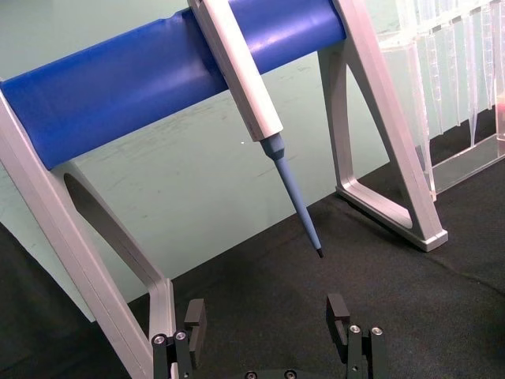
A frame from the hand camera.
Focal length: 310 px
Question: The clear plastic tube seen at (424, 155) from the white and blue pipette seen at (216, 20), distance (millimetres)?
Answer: ~261 mm

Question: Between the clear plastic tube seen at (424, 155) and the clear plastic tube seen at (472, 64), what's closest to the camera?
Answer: the clear plastic tube seen at (424, 155)

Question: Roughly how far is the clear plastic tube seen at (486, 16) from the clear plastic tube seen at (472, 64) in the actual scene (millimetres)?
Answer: ~71 mm

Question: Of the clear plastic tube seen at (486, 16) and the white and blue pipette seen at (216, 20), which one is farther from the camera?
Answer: the clear plastic tube

